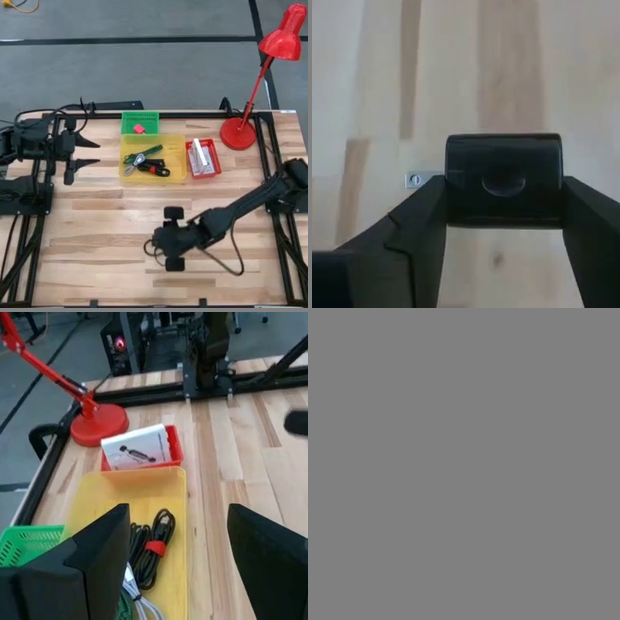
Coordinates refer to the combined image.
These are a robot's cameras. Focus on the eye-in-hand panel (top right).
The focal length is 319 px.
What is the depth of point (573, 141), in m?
0.214
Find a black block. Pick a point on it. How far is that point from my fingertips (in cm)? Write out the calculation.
Where the fingertips would meet: pixel (504, 188), depth ≈ 10.9 cm
Black block: pixel (502, 164), depth ≈ 10.2 cm
Forward = object depth − fingertip depth = 10.2 − 10.9 = -0.7 cm
Right of the fingertips ≈ -0.1 cm
Down from the fingertips ≈ -0.9 cm
Straight-line distance = √(forward² + right² + down²) = √((-0.7)² + (-0.1)² + (-0.9)²) = 1.1 cm
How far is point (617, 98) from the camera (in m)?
0.223
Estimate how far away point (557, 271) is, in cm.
19.1
